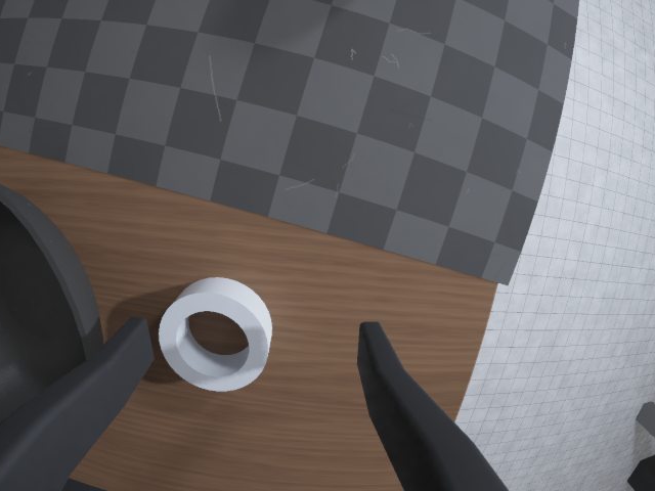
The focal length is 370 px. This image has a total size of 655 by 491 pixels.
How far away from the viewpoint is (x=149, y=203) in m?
0.149

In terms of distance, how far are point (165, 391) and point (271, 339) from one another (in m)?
0.068

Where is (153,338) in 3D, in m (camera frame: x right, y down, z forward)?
(-0.086, 0.046, 0.164)

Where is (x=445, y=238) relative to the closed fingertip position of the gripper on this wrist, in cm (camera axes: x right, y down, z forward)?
(8.0, -3.8, 3.6)

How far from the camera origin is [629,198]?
2.906 ft

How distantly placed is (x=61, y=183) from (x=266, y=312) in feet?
0.385

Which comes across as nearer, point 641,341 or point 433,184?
point 433,184

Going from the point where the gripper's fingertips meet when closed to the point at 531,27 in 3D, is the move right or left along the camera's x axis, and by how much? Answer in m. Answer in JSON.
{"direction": "right", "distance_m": 0.126}

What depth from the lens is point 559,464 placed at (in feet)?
3.765

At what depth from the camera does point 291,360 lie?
17.1cm

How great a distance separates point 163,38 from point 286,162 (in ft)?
0.259

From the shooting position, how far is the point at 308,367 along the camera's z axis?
0.565ft

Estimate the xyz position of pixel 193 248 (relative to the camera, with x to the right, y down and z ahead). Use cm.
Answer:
(-5.8, 0.1, 15.5)

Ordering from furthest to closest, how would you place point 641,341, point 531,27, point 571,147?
point 641,341, point 571,147, point 531,27

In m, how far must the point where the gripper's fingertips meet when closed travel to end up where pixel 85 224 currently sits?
0.102

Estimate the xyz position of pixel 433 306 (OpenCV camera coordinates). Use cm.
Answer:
(5.0, 2.9, 16.8)

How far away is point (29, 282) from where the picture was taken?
149 millimetres

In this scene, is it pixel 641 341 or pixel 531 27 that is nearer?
pixel 531 27

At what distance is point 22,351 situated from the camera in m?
0.154

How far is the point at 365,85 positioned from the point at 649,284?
1.419m

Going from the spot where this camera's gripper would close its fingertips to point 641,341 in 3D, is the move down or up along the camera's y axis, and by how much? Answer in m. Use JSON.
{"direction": "down", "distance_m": 0.327}

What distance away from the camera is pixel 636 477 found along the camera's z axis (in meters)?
1.230

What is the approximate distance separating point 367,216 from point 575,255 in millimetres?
1039

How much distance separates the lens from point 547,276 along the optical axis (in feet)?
3.030

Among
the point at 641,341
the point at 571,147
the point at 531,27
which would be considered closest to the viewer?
the point at 531,27

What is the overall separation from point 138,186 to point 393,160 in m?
0.111

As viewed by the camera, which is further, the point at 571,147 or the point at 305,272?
the point at 571,147
